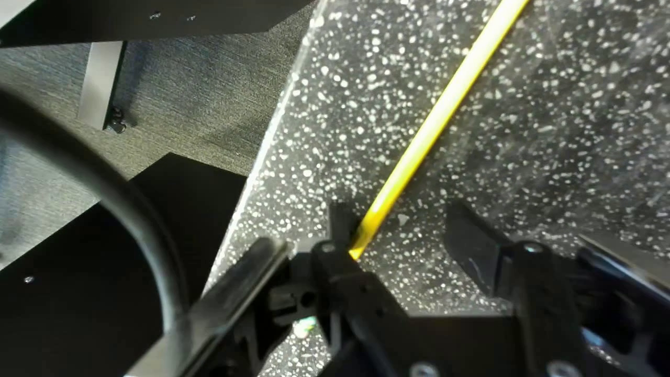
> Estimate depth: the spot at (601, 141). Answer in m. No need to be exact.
Roughly 0.15 m.
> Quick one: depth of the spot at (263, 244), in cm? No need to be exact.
Roughly 12 cm.
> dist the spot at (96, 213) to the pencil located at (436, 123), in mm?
Roughly 700 mm.
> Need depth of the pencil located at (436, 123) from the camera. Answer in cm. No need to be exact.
Roughly 15 cm.
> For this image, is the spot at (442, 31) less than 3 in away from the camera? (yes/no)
No.
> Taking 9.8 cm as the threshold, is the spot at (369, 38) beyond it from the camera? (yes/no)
Yes.
